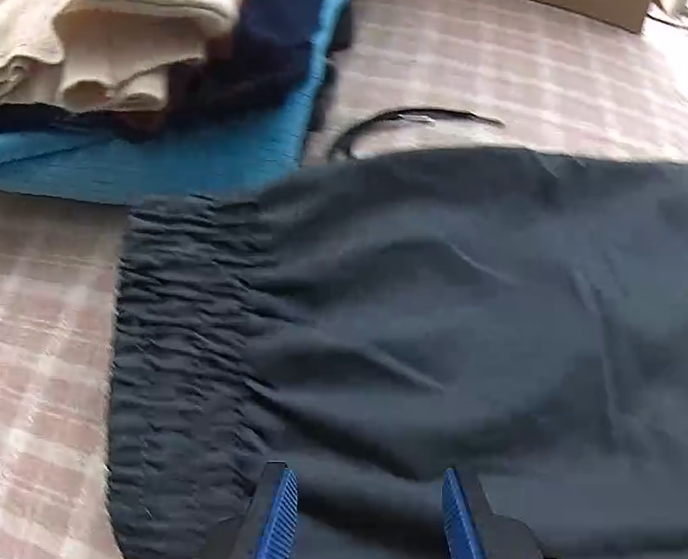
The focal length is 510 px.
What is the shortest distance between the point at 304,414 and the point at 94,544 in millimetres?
109

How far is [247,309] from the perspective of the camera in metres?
0.195

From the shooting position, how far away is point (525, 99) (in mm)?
324

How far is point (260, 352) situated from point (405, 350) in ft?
0.180

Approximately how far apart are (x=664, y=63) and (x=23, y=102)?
19.90 inches

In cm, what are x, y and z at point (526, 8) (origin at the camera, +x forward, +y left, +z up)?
(40.5, -16.4, 25.9)

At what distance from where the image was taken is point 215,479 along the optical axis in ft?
0.531

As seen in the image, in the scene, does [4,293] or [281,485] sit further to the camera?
[4,293]

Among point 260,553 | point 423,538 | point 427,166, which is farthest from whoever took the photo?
point 427,166

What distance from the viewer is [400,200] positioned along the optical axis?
0.226m

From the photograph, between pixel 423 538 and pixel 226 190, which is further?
pixel 226 190

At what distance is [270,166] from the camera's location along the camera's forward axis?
9.32 inches

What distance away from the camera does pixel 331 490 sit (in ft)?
0.530

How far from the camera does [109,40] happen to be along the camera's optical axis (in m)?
0.181

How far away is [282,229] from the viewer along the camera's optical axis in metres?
0.212

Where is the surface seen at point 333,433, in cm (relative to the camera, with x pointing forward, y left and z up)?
(17.3, 0.4, -5.4)

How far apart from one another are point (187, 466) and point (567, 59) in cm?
39.6
